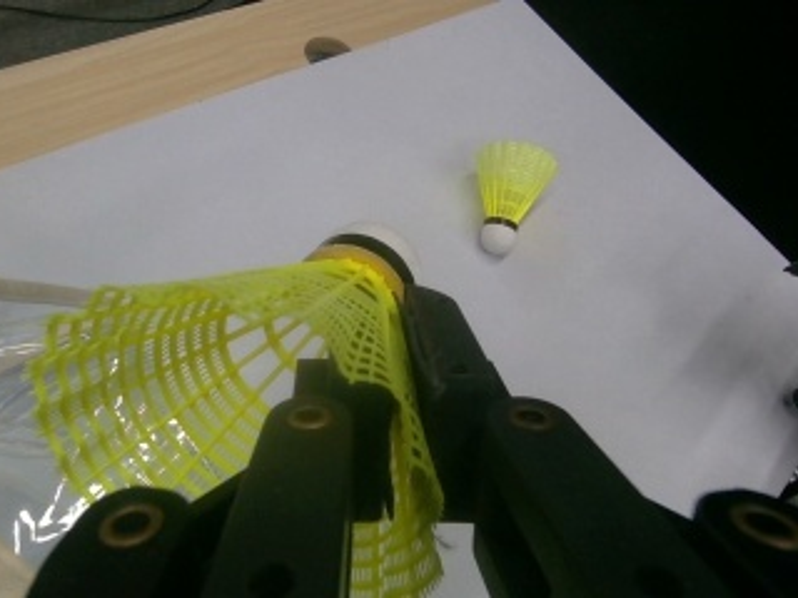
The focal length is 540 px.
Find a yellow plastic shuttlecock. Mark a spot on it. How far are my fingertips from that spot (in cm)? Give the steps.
Where the fingertips would meet: at (384, 330), depth ≈ 11.2 cm
Yellow plastic shuttlecock: at (514, 163), depth ≈ 40.9 cm
Forward = object depth - fingertip depth = 40.9 - 11.2 = 29.7 cm
Right of the fingertips ≈ 12.7 cm
Down from the fingertips ≈ -10.9 cm
Straight-line distance = √(forward² + right² + down²) = √(29.7² + 12.7² + (-10.9)²) = 34.1 cm
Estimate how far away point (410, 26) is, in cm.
55.9
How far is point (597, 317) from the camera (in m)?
0.43
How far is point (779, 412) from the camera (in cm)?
43.4
